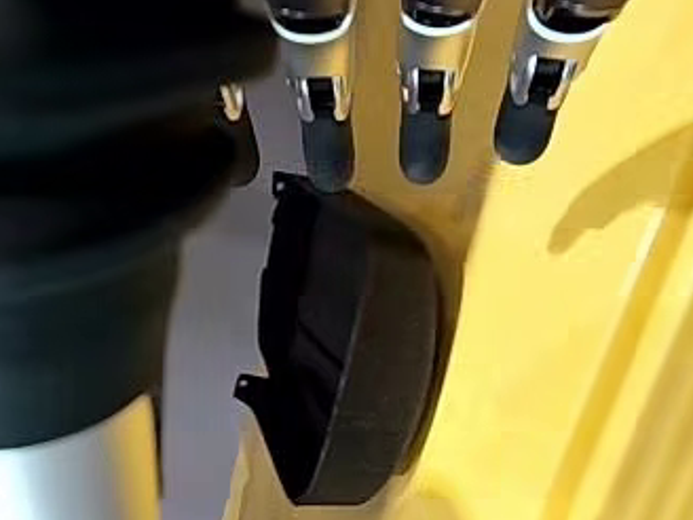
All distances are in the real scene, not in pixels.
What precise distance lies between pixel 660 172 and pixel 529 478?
0.09m

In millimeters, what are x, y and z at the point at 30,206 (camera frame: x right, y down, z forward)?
(-24, -4, 54)

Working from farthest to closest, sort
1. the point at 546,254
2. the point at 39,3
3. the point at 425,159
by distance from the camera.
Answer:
the point at 546,254
the point at 425,159
the point at 39,3

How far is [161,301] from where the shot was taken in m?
0.07

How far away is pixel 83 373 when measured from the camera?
2.57 inches

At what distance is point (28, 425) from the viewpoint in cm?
6.6

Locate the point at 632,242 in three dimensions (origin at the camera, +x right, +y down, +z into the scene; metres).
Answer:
(0.072, -0.005, 0.162)

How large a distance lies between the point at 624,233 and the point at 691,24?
0.05m

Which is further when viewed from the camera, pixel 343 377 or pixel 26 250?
pixel 343 377

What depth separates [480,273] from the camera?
23.6 cm

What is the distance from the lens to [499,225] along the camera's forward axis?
230 mm

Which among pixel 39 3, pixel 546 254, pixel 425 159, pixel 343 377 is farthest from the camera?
pixel 343 377

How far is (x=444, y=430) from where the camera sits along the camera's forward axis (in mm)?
241

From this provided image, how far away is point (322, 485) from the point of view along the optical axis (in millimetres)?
257

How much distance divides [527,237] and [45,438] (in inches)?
6.69

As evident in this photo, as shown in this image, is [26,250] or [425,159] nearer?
[26,250]

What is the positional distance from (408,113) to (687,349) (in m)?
0.09

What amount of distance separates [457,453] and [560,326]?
6.9 cm

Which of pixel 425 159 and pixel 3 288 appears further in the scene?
pixel 425 159

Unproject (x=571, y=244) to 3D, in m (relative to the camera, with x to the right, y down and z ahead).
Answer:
(0.065, -0.005, 0.187)

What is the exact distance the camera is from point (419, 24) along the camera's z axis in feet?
0.44

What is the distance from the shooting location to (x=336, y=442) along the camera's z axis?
0.811ft

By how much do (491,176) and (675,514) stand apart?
129 millimetres
